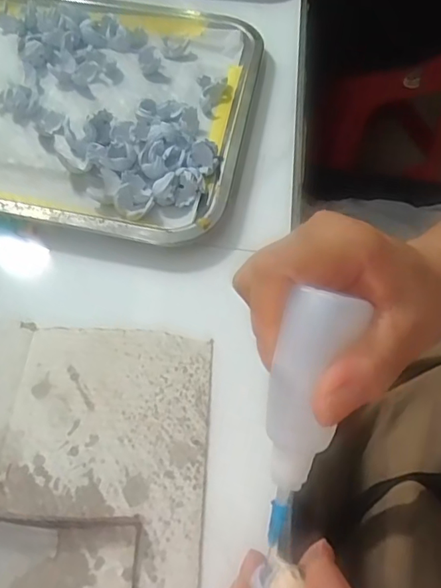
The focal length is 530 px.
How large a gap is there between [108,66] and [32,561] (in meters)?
0.369

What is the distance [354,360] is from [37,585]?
0.187 meters

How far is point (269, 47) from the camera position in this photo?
48.4 cm

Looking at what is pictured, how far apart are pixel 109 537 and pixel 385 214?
2.421 ft

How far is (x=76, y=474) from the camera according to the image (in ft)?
0.964

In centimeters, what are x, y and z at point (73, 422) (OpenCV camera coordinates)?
(-8.2, 7.1, 30.6)

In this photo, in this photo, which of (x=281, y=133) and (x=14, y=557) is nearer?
(x=14, y=557)

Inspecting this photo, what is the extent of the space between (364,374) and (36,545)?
0.605 ft

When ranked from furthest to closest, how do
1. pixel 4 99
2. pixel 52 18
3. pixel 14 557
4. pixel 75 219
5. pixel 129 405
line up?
pixel 52 18 → pixel 4 99 → pixel 75 219 → pixel 129 405 → pixel 14 557

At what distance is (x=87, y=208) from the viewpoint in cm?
36.8

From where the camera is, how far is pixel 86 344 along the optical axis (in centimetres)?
32.7

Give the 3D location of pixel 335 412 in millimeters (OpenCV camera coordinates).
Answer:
(41, 42, 198)

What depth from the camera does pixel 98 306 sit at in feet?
1.196

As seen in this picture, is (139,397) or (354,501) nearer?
(139,397)

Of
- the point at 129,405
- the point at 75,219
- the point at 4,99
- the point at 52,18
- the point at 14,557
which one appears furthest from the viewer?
the point at 52,18

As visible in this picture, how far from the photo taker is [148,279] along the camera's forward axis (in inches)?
14.22

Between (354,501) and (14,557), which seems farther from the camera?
(354,501)

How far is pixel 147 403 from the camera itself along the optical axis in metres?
0.313

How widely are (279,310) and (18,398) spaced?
0.179m

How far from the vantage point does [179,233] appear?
354 mm

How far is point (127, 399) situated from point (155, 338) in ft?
0.135

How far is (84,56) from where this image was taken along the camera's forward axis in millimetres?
446

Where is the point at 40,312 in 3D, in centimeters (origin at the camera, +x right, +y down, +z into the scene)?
(-12.2, 1.2, 36.1)
